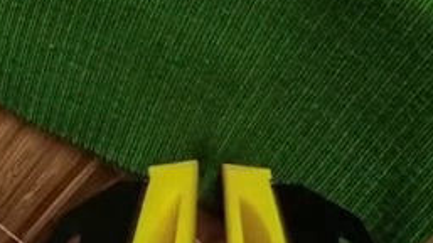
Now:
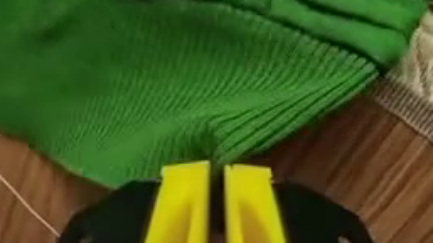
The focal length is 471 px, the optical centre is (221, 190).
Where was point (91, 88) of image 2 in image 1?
[71, 3]
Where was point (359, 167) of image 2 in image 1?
out of view
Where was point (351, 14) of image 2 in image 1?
out of view
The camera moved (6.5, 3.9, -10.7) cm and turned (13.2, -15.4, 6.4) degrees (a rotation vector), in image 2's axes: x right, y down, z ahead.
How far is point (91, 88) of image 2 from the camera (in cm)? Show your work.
Match in image 1: (71, 3)
Lens distortion: too large to triangulate
Depth ≈ 27.5 cm
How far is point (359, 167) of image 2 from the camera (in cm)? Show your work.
Match in image 1: out of view, so can't triangulate
Depth ≈ 23.6 cm
